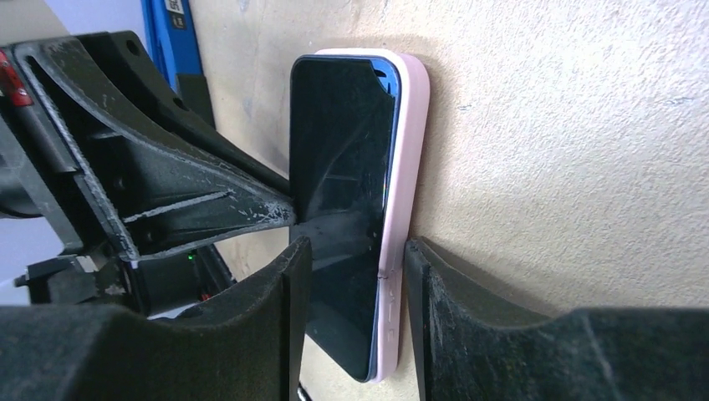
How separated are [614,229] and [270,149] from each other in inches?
7.95

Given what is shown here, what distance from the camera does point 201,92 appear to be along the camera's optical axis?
0.316m

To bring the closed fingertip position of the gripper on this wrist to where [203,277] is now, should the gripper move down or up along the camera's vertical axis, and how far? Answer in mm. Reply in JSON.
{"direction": "down", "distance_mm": 63}

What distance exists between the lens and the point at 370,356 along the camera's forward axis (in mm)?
166

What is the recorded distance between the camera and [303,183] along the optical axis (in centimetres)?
18.1

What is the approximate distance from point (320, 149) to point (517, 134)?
86 millimetres

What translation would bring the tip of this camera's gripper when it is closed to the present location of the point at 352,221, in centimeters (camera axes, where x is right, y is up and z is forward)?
(-0.2, 0.9, 0.7)

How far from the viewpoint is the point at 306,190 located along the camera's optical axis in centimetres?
18.1

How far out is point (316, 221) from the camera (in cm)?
17.9

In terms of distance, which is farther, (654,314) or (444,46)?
(444,46)

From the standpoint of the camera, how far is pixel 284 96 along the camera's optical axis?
216 mm

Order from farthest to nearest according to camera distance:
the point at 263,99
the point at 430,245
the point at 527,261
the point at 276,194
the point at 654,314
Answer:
the point at 263,99
the point at 276,194
the point at 430,245
the point at 527,261
the point at 654,314

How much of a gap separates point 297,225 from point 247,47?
0.444 ft

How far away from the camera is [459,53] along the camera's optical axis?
12.1 centimetres

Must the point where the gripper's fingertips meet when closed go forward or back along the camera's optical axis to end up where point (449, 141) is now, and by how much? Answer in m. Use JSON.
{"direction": "back", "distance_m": 0.020}

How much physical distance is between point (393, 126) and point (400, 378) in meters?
0.123

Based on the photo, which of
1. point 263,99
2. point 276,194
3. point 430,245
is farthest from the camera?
point 263,99

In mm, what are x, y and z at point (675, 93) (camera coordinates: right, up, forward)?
(70, 25, 80)

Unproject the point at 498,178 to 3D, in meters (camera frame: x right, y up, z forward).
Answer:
(0.045, 0.009, 0.118)

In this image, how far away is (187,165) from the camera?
169mm

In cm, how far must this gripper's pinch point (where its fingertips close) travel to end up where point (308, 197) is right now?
4.4

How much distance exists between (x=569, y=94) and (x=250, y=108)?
0.705 ft

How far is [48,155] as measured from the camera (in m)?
0.151

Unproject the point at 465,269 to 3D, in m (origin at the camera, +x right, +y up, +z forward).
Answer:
(0.039, -0.023, 0.135)

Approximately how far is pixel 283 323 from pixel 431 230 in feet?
0.242

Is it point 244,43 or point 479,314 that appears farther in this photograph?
point 244,43

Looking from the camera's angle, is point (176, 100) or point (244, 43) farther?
point (244, 43)
